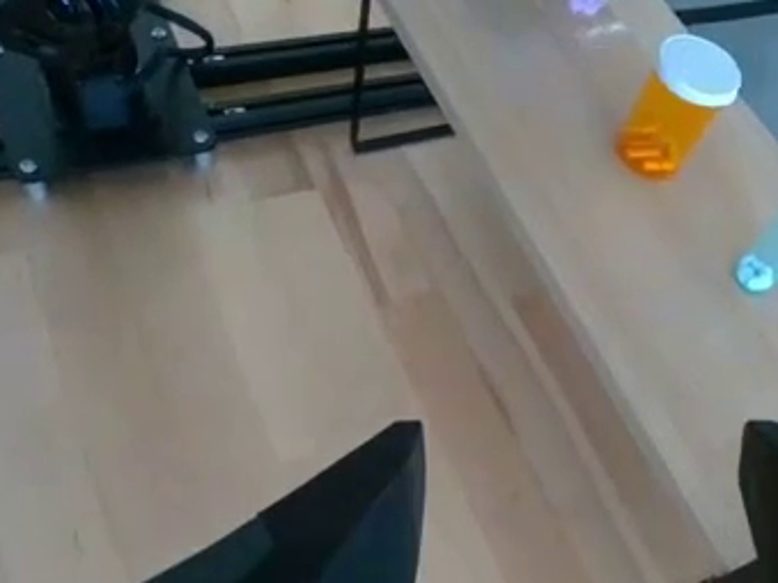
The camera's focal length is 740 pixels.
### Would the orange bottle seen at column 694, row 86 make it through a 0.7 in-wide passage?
No.

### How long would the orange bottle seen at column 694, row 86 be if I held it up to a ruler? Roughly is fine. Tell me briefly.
3 in end to end.

